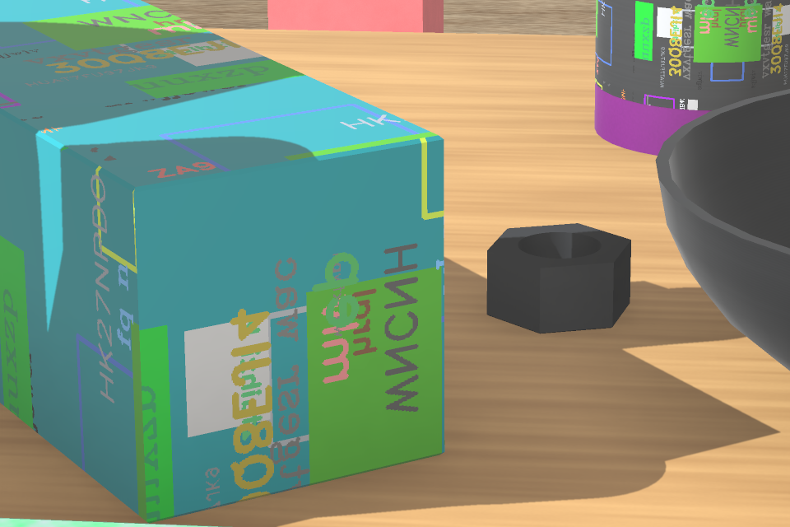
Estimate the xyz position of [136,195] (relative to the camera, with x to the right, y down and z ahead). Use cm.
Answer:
(-5.1, -1.3, 54.2)

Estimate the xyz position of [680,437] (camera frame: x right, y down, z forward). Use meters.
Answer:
(0.063, 0.038, 0.607)

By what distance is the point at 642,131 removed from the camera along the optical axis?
0.815 meters

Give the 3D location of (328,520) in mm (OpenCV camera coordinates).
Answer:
(-14, 53, 566)

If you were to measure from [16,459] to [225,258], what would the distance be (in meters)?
0.077

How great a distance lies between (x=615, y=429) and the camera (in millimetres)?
612

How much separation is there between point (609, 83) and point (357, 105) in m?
0.237

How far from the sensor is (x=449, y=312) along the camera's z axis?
2.249 ft

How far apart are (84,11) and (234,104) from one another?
9.7cm

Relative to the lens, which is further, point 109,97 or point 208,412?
point 109,97

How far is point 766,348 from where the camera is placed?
59.9cm

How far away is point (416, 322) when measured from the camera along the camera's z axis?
1.918 ft

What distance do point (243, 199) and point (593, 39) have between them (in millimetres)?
412

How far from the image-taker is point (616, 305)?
2.217ft

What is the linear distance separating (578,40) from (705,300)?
0.883 feet

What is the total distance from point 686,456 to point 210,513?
106 mm

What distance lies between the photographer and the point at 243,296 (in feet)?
1.840

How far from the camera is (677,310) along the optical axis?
0.686 meters

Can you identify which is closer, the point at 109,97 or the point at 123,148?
the point at 123,148

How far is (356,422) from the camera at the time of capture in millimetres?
584
